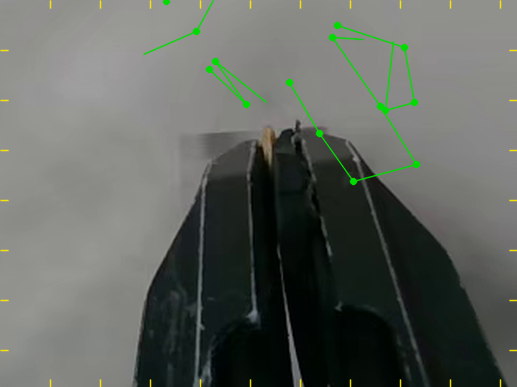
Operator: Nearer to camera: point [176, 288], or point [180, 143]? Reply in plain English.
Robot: Point [176, 288] sits closer.
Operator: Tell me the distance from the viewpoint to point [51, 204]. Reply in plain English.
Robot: Roughly 13.6 cm.
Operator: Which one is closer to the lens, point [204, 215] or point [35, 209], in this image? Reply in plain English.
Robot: Looks like point [204, 215].
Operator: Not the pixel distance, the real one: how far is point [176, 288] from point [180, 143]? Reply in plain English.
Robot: I get 7.6 cm.
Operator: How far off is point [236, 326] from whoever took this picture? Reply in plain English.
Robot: That's 6.3 cm.
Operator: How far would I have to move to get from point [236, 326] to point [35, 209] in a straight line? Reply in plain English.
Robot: Estimated: 8.7 cm.
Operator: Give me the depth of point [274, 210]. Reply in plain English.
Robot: I'd say 7.9 cm.
